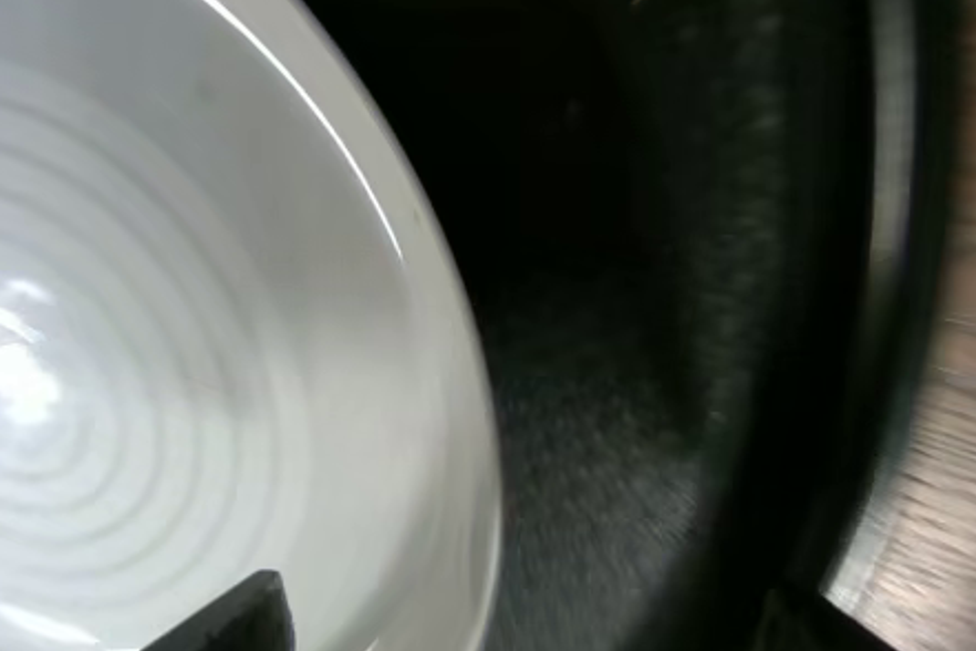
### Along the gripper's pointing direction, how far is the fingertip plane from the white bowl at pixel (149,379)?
4.1 centimetres

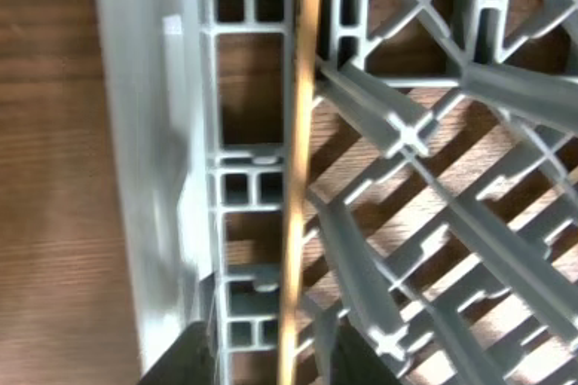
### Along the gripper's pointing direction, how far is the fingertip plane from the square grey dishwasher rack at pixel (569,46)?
11.9 centimetres

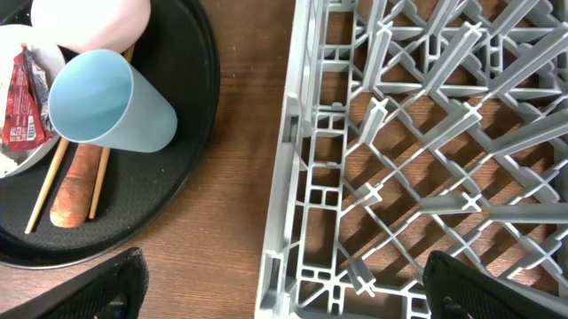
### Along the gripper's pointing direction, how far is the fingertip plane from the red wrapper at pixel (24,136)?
21.8 centimetres

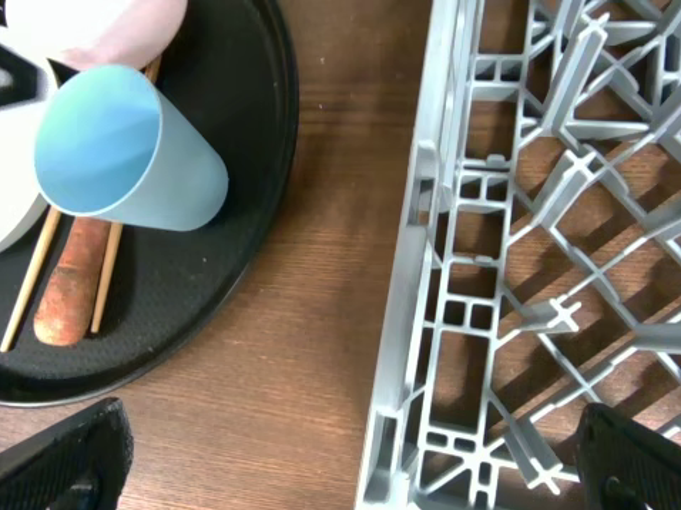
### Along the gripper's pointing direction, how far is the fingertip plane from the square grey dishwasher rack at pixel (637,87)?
17.2 centimetres

